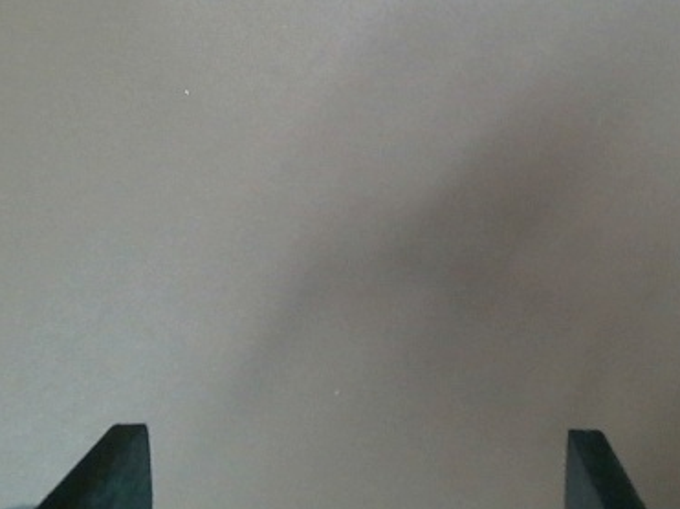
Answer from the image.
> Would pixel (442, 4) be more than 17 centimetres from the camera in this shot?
Yes.
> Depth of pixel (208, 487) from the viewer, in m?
Around 0.406 metres.
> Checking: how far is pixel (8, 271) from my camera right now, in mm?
Around 378 millimetres.
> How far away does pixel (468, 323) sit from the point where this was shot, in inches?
Around 13.6 inches.
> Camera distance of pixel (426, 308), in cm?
Around 34.6 centimetres.
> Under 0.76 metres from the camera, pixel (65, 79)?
Yes.
